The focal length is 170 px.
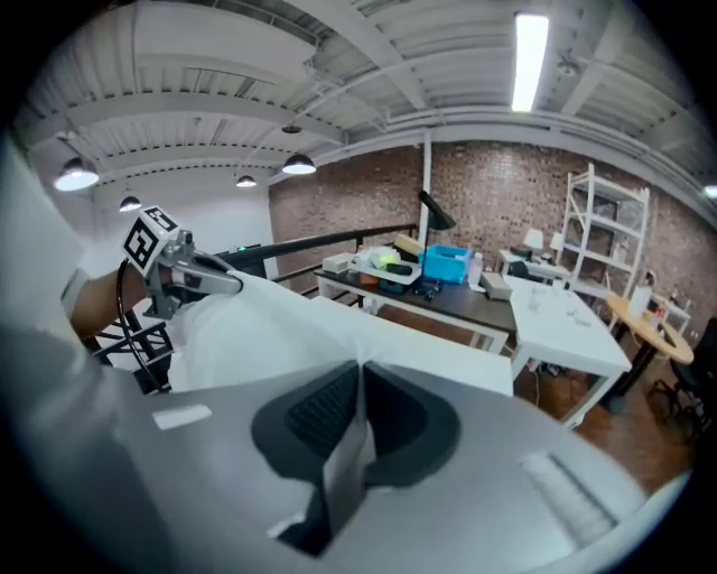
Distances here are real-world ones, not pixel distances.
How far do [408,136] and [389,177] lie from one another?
0.809 m

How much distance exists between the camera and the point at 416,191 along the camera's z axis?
8.551 feet

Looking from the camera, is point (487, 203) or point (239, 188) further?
point (239, 188)

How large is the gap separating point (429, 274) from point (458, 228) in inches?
75.30

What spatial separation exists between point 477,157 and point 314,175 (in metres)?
3.684

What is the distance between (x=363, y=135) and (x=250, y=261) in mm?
3550

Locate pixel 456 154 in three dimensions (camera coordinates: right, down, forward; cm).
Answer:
(147.0, -192.0, 201.8)

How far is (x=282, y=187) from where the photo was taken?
16.105 ft

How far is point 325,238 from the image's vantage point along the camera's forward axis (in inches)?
50.18

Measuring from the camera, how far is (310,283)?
5280 mm

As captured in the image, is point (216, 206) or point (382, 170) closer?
point (382, 170)

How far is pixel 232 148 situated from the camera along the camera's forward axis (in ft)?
9.074

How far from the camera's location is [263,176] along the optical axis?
5097 mm

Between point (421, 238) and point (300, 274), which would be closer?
point (300, 274)

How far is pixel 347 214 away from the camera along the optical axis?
3.620 meters

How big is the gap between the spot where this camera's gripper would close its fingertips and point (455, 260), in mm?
985

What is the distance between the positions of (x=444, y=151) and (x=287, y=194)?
462.1cm

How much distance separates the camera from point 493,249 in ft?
6.951

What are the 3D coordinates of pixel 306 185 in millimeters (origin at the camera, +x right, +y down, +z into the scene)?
(-1486, -2606, 4201)

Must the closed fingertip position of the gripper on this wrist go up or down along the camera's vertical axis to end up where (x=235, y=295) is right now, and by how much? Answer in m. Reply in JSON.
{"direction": "up", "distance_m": 0.030}

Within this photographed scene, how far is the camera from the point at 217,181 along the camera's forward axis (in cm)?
392.8

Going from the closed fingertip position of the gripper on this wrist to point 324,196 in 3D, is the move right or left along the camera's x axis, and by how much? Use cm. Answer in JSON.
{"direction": "left", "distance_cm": 88.3}

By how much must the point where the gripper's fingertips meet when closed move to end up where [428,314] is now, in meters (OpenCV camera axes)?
(0.321, 0.106, 0.632)

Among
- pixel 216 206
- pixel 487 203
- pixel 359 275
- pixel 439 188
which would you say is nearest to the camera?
pixel 359 275

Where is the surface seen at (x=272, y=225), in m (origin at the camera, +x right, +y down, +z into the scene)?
(-3.363, -2.078, 5.921)

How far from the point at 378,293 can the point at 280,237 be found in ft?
19.475

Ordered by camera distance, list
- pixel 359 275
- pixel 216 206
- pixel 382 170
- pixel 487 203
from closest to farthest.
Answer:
1. pixel 359 275
2. pixel 487 203
3. pixel 382 170
4. pixel 216 206
